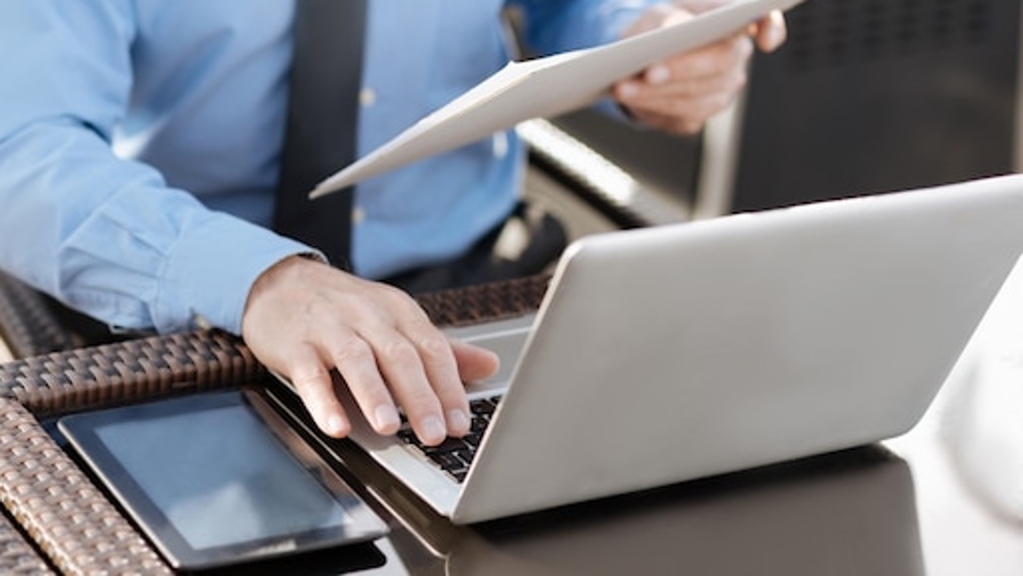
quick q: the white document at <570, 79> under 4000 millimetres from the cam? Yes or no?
yes

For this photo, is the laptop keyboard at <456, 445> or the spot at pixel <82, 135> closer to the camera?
laptop keyboard at <456, 445>

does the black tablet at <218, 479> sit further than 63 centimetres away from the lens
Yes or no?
yes

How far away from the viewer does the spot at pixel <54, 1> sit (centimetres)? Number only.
189.5

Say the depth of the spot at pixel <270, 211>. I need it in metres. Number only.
2.097

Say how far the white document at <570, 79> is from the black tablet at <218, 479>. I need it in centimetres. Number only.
35.9

